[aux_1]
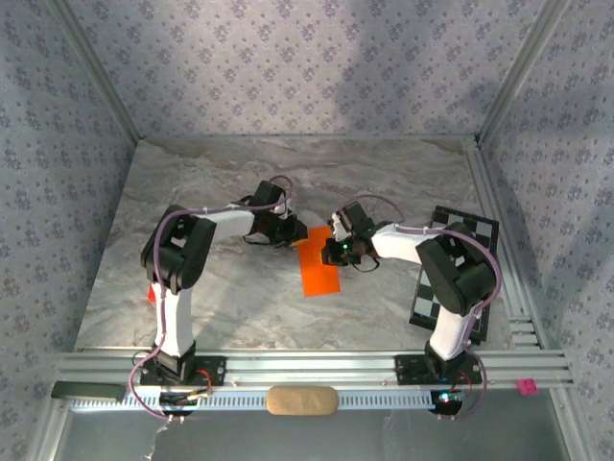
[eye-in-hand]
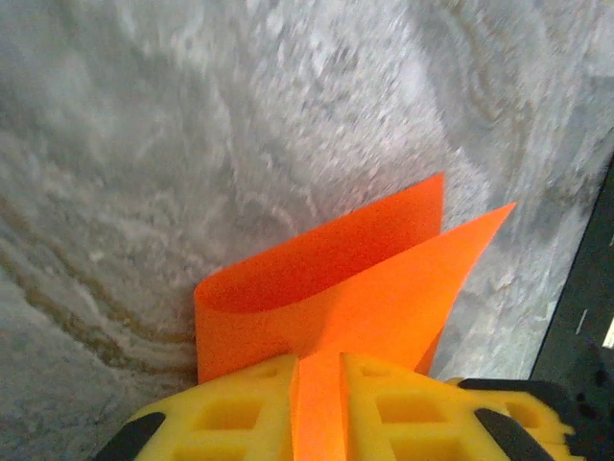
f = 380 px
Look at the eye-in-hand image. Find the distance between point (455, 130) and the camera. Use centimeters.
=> ~12.6 cm
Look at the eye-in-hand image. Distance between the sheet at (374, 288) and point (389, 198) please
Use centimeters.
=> ~2.7 cm
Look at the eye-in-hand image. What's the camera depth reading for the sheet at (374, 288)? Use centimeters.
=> ~11.1 cm
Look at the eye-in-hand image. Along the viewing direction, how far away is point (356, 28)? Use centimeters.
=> ~8.3 cm
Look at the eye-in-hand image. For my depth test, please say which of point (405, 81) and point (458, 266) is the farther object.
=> point (458, 266)
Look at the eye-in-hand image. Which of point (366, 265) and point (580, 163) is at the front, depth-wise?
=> point (366, 265)
